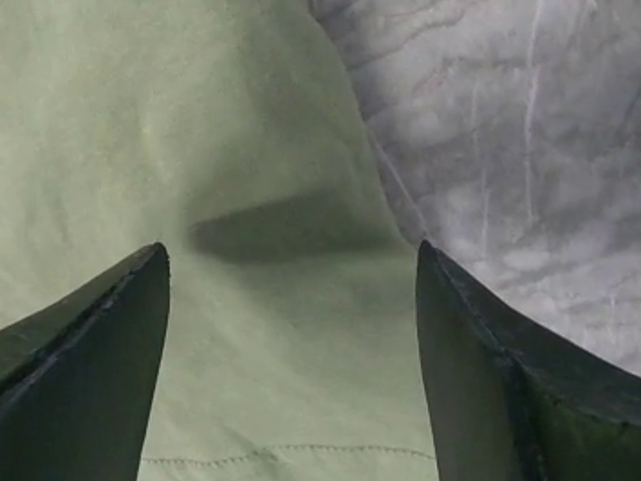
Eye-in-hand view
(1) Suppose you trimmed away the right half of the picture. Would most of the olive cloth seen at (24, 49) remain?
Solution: yes
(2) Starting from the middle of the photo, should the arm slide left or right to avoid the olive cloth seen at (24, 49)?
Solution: right
